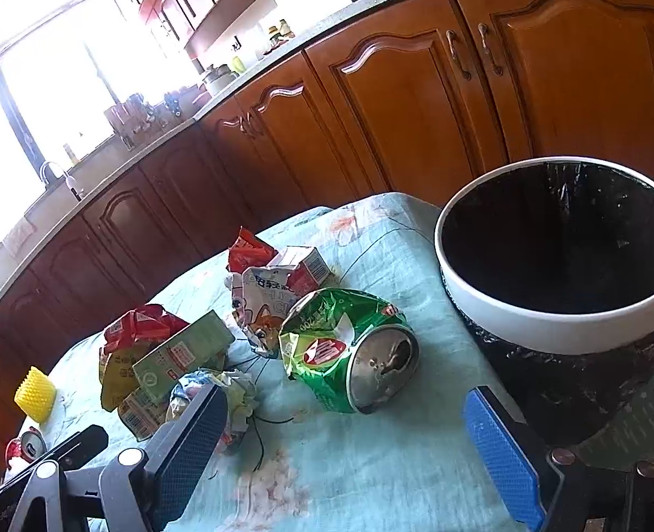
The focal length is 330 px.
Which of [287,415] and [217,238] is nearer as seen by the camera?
[287,415]

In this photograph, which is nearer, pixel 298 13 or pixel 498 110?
pixel 498 110

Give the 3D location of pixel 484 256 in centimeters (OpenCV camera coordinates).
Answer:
(14.0, -1.1, 27.5)

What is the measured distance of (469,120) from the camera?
0.64m

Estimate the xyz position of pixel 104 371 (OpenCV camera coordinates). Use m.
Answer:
(-0.211, 0.093, 0.252)

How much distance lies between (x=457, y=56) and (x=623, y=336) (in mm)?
631

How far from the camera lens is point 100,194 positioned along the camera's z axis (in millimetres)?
1248

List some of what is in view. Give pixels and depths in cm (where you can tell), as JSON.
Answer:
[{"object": "red wrapper", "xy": [144, 326], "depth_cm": 25.7}, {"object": "green carton", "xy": [184, 353], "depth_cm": 23.7}, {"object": "crushed green can", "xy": [347, 348]}, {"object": "small red can", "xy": [27, 445]}]

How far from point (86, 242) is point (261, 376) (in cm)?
145.7

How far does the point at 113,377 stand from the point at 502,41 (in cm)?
76.6

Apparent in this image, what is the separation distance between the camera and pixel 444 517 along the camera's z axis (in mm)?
107

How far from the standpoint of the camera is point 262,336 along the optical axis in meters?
0.22

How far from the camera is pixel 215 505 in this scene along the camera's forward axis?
164 mm

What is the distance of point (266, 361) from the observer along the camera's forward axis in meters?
0.26

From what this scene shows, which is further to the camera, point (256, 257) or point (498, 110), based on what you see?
point (498, 110)

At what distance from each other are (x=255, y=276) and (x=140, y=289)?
56.86 inches

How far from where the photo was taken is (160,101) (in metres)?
1.62

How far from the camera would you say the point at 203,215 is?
5.064 ft
